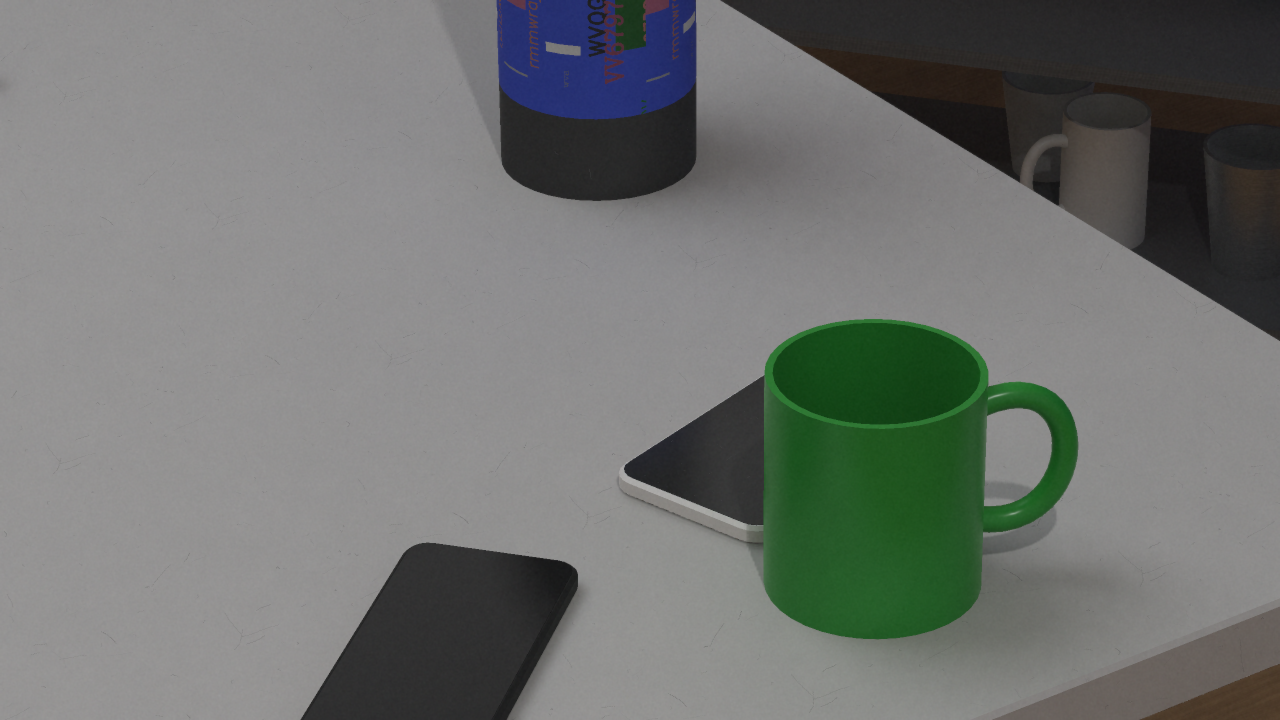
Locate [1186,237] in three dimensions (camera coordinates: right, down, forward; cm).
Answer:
(43.3, -9.7, 331.0)

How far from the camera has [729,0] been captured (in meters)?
3.229

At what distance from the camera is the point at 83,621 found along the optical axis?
155.0cm

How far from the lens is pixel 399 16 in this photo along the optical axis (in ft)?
6.622

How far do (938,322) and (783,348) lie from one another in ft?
0.704

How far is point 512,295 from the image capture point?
1.769 meters

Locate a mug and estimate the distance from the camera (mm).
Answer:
(888, 489), 1503 mm

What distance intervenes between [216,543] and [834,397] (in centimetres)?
24.3

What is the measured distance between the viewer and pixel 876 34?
3171 mm

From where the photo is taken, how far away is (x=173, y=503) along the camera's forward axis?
162.3 centimetres

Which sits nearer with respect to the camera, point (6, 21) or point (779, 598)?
point (779, 598)

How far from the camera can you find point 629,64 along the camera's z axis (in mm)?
1815

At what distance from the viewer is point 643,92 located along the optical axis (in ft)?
5.988

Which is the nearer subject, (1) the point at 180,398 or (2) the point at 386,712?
(2) the point at 386,712

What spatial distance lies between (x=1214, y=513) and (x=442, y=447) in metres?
0.304

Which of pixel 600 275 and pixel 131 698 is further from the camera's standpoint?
pixel 600 275

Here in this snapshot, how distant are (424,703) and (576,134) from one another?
0.412m

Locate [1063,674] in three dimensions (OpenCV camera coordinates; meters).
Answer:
(0.153, 0.114, 1.512)
